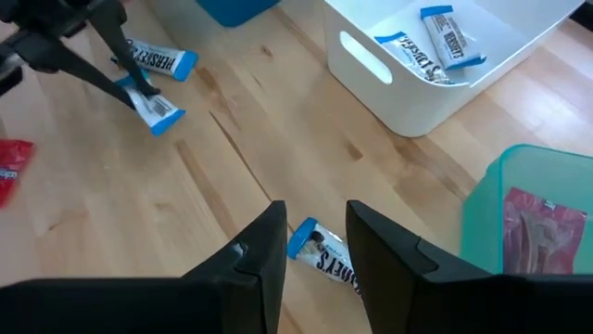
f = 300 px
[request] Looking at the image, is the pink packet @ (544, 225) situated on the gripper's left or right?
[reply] right
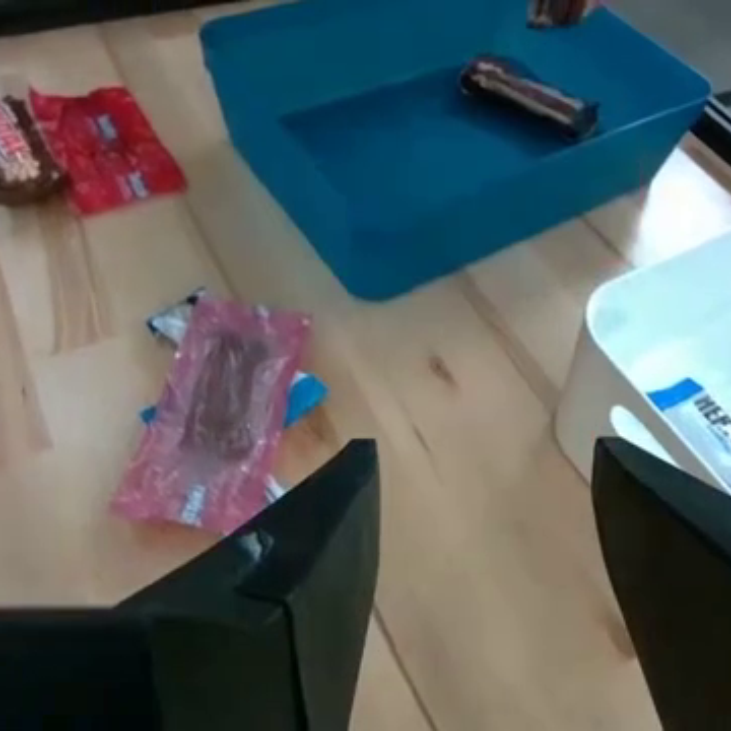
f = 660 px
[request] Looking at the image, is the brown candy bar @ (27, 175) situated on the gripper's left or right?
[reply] left
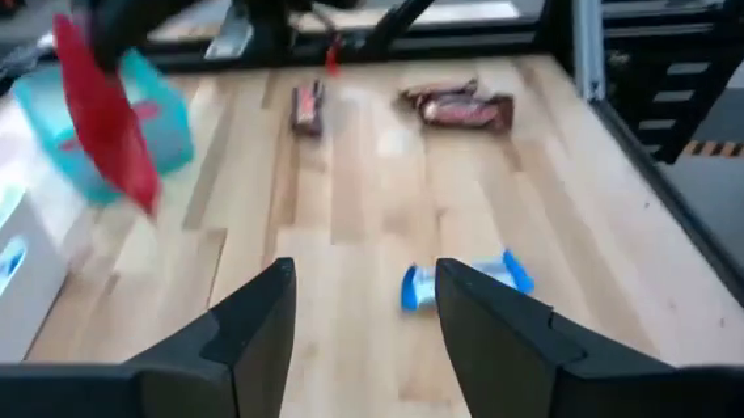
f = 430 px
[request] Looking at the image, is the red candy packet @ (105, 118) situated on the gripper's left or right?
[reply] left
